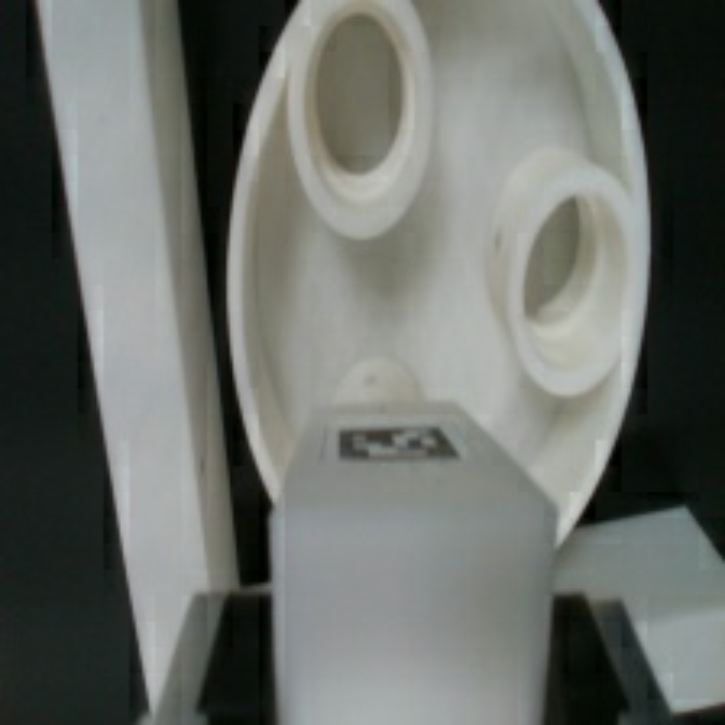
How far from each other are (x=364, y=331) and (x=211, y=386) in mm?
44

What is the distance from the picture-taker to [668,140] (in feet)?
0.485

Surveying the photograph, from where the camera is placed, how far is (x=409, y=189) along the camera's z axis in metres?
0.121

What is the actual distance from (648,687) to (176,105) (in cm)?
12.1

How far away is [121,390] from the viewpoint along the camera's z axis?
0.401ft

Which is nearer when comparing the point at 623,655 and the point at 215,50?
the point at 623,655

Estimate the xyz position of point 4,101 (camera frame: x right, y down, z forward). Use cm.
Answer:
(-9.6, -3.8, 13.5)

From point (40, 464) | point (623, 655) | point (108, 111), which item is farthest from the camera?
point (40, 464)

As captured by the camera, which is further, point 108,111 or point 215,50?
point 215,50

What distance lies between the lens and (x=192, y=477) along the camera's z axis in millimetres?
128

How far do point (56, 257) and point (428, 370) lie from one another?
4.21 inches

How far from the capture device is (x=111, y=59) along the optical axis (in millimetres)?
109

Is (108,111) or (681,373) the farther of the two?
(681,373)

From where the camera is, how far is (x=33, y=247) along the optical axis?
5.63 inches

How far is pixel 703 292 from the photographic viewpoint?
0.158 meters

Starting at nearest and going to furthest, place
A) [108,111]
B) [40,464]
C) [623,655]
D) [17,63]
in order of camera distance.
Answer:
1. [623,655]
2. [108,111]
3. [17,63]
4. [40,464]

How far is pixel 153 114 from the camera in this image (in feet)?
0.370

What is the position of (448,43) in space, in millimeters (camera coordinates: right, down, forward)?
(21, -46, 134)

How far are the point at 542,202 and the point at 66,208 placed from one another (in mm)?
126

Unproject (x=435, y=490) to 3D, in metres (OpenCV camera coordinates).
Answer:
(0.008, 0.009, 0.060)

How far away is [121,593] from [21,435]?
41 millimetres

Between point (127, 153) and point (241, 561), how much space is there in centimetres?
8.3

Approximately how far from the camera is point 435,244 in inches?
5.71
